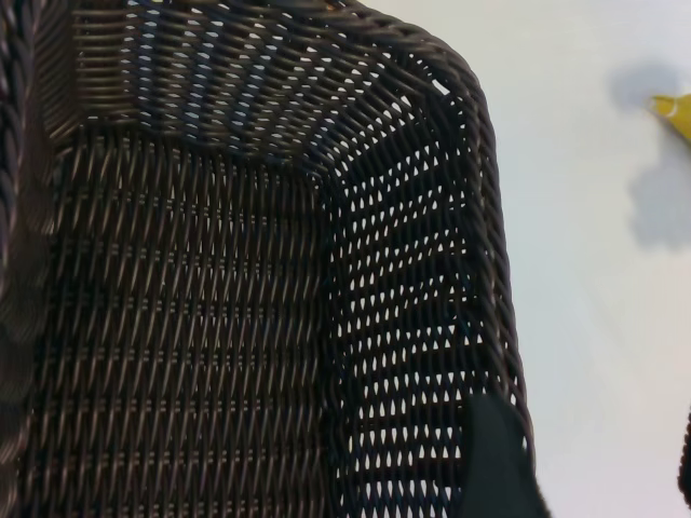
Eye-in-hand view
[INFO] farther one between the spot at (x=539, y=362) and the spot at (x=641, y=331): spot at (x=641, y=331)
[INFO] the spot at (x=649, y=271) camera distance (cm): 40.3
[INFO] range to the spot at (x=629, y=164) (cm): 41.0
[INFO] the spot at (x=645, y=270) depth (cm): 40.1
